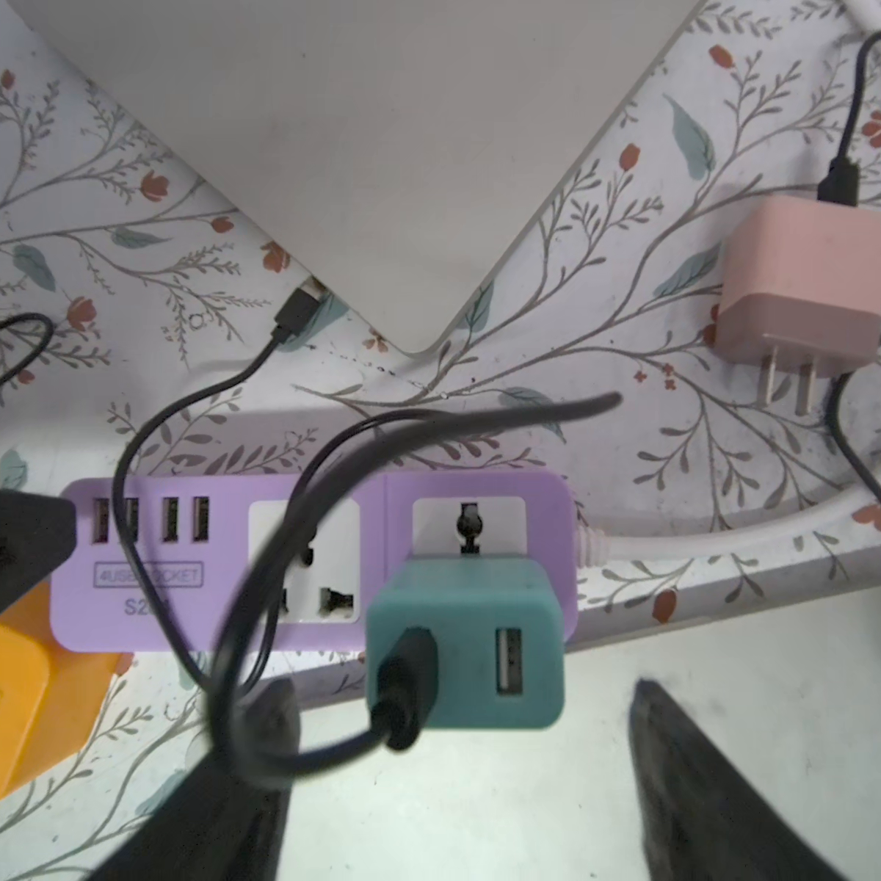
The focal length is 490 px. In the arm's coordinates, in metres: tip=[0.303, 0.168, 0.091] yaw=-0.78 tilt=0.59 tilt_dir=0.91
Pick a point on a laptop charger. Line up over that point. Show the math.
Laptop charger: at (468, 640)
Going straight down, the gripper lands at: (468, 707)
Offset right in the picture ≈ 0.000 m
Offset up in the picture ≈ 0.013 m
Picture right, in the arm's axes = (cos(yaw), sin(yaw)) = (cos(-0.78), sin(-0.78)) = (0.711, -0.703)
Picture up, in the arm's axes = (-sin(yaw), cos(yaw)) = (0.703, 0.711)
Move = offset right × picture right + offset up × picture up = 0.000 × (0.711, -0.703) + 0.013 × (0.703, 0.711) = (0.009, 0.009) m
Target = tip + move = (0.303, 0.168) + (0.009, 0.009) = (0.312, 0.177) m
Distance to move = √(0.009² + 0.009²) = 0.013 m
Lined up before moving (within 0.02 m)? 0.013 < 0.02, so yes
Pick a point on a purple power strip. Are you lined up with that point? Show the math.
Purple power strip: at (101, 618)
Going straight down, the gripper lands at: (468, 707)
Offset right in the picture ≈ -0.115 m
Offset up in the picture ≈ 0.003 m
Picture right, in the arm's axes = (cos(yaw), sin(yaw)) = (cos(-0.78), sin(-0.78)) = (0.711, -0.703)
Picture up, in the arm's axes = (-sin(yaw), cos(yaw)) = (0.703, 0.711)
Move = offset right × picture right + offset up × picture up = -0.115 × (0.711, -0.703) + 0.003 × (0.703, 0.711) = (-0.080, 0.083) m
Target = tip + move = (0.303, 0.168) + (-0.080, 0.083) = (0.223, 0.251) m
Distance to move = √((-0.080)² + 0.083²) = 0.115 m
Lined up (within 0.02 m)? 0.115 ≥ 0.02, so no
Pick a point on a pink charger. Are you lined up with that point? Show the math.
Pink charger: at (802, 280)
Going straight down, the gripper lands at: (468, 707)
Offset right in the picture ≈ 0.099 m
Offset up in the picture ≈ 0.102 m
Picture right, in the arm's axes = (cos(yaw), sin(yaw)) = (cos(-0.78), sin(-0.78)) = (0.711, -0.703)
Picture up, in the arm's axes = (-sin(yaw), cos(yaw)) = (0.703, 0.711)
Move = offset right × picture right + offset up × picture up = 0.099 × (0.711, -0.703) + 0.102 × (0.703, 0.711) = (0.142, 0.003) m
Target = tip + move = (0.303, 0.168) + (0.142, 0.003) = (0.445, 0.171) m
Distance to move = √(0.142² + 0.003²) = 0.142 m
Lined up (within 0.02 m)? 0.142 ≥ 0.02, so no
